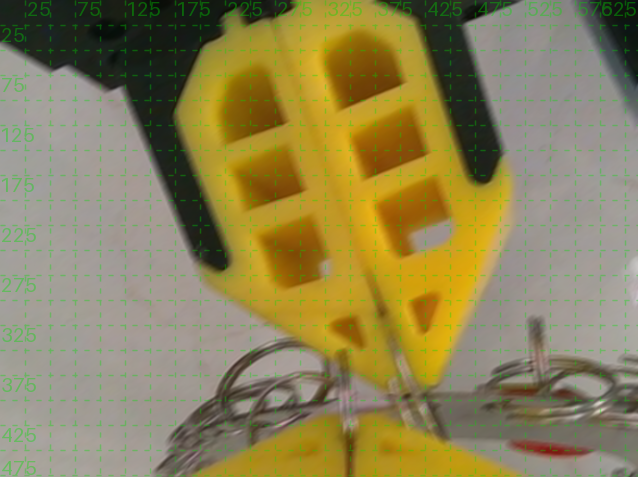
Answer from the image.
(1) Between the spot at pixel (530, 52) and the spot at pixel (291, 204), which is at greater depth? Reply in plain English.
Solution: Between the spot at pixel (291, 204) and the spot at pixel (530, 52), the one that lies farther from the camera is the spot at pixel (530, 52).
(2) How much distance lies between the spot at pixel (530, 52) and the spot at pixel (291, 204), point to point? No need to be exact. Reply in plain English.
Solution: Going straight from the spot at pixel (530, 52) to the spot at pixel (291, 204) covers 285 mm.
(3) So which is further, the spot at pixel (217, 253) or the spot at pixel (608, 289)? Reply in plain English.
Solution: Between the spot at pixel (217, 253) and the spot at pixel (608, 289), the one lying at greater depth is the spot at pixel (608, 289).
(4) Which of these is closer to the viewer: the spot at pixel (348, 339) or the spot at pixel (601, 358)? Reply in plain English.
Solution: In this photo, of the spot at pixel (348, 339) and the spot at pixel (601, 358), the one closer to the camera is the spot at pixel (348, 339).
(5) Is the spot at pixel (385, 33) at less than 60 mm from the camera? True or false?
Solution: false
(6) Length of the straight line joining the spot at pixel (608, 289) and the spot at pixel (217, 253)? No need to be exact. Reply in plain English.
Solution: The distance from the spot at pixel (608, 289) to the spot at pixel (217, 253) is 214 mm.
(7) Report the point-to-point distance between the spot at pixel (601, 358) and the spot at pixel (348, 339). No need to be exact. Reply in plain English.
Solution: The distance separating the spot at pixel (601, 358) and the spot at pixel (348, 339) is roughly 187 mm.
